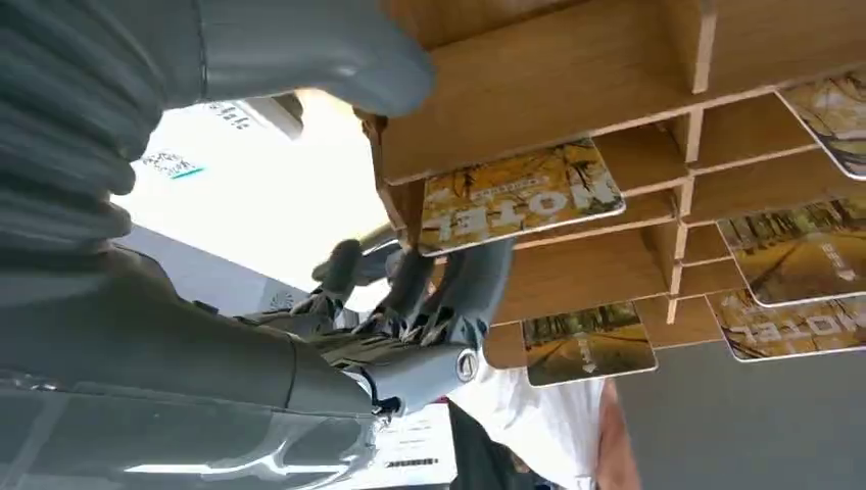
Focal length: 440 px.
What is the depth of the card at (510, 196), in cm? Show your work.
Actual size ≈ 5.5 cm
Endpoints: (422, 217), (609, 174)
Apparent size = √((609 − 422)² + (217 − 174)²) = 192 px
Depth = focal length × actual size ÷ apparent size = 440 × 5.5 ÷ 192 = 12.6 cm
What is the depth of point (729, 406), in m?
0.34
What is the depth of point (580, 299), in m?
0.21
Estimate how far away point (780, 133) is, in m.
0.14
